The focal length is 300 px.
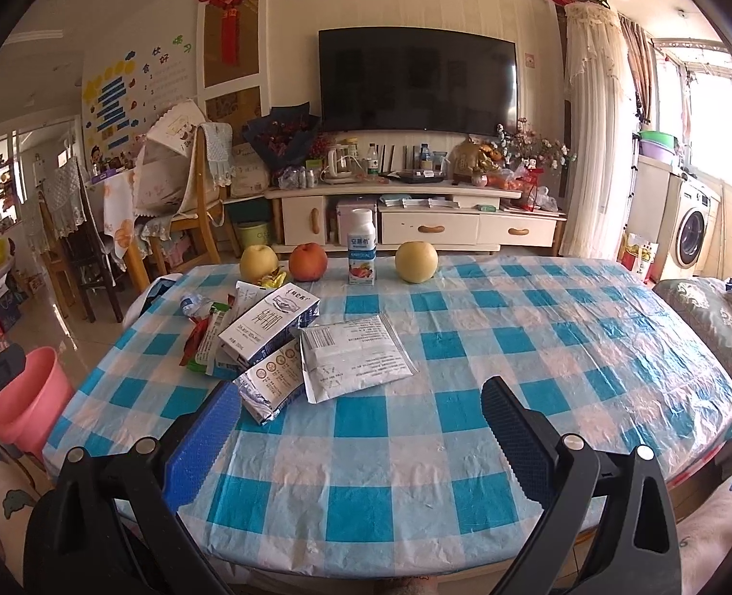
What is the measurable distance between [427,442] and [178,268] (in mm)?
2006

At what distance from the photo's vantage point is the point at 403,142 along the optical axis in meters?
1.636

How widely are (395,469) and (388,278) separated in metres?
0.382

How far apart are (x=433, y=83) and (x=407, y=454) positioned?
72.68 inches

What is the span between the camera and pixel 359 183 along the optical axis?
5.074ft

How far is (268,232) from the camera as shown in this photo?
1716 millimetres

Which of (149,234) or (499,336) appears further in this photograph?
(149,234)

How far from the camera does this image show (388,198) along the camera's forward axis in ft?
5.164

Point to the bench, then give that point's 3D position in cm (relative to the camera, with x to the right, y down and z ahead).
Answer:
(457, 365), at (11.8, 8.7, 36.0)

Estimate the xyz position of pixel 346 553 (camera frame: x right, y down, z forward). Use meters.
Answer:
(-0.015, 0.205, 0.170)

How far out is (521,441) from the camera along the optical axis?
0.241 feet

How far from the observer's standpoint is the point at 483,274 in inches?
22.48

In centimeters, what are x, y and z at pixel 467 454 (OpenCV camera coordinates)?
(10.0, 15.4, 24.8)

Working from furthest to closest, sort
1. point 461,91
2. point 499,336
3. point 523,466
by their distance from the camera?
point 461,91 → point 499,336 → point 523,466

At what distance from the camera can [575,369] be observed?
1.071ft

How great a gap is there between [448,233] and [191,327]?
1.434m

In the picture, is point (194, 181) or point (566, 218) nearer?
point (194, 181)

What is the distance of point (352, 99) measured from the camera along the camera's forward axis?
1.455 meters
